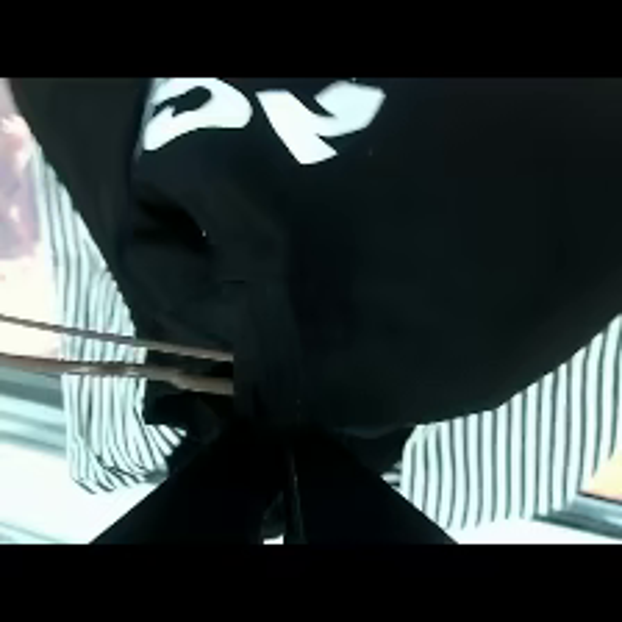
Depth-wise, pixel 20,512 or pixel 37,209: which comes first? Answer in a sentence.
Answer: Looking at pixel 20,512 and pixel 37,209, what sits nearer the lens is pixel 37,209.
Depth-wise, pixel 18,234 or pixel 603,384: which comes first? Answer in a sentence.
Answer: Looking at pixel 18,234 and pixel 603,384, what sits nearer the lens is pixel 603,384.
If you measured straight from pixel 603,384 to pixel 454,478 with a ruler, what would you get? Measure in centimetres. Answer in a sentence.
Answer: Pixel 603,384 and pixel 454,478 are 11.3 centimeters apart.
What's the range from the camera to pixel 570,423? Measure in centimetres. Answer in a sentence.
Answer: Along the camera's viewing axis, pixel 570,423 is 40.5 centimeters out.
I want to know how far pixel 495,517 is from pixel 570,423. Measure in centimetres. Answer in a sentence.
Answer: The real-world distance between pixel 495,517 and pixel 570,423 is approximately 8.4 centimeters.
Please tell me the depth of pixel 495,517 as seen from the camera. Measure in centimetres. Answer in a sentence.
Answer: Looking through the camera, pixel 495,517 is about 43.6 centimeters away.
